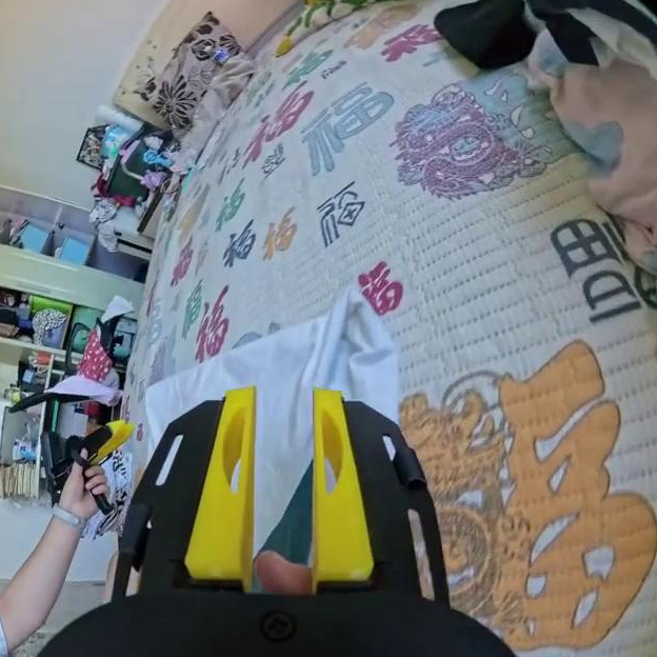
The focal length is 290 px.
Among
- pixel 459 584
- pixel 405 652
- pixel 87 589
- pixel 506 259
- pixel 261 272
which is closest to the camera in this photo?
pixel 405 652

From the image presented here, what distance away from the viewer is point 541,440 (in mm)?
117

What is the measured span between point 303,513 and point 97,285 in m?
2.68

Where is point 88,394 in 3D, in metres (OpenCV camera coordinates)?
(-1.038, 0.235, 0.990)

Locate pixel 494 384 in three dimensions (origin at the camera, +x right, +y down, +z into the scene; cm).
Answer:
(8.8, 2.5, 14.3)

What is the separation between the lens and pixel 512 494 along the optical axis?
0.12 metres

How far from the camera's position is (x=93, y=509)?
356mm

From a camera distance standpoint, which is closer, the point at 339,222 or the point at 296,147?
the point at 339,222

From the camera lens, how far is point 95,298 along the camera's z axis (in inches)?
77.42

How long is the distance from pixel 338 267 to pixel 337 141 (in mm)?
180

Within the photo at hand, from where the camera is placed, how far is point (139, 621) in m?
0.03

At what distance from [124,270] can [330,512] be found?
3.00 metres

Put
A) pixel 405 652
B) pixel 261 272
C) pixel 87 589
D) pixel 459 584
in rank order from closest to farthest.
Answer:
pixel 405 652 → pixel 459 584 → pixel 261 272 → pixel 87 589

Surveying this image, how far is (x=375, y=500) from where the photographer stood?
2.67 inches

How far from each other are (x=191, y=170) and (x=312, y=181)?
1032mm

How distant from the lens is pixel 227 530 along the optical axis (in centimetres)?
5.5

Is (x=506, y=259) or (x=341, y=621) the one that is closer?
(x=341, y=621)

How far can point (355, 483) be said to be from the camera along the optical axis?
0.237 feet

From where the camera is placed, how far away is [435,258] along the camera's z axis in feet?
0.63

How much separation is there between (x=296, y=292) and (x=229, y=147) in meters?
0.65

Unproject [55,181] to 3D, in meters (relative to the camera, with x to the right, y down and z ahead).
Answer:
(-1.999, -1.309, 1.559)

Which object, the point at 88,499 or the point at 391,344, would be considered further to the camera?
the point at 88,499

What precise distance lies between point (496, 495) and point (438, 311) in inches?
4.29
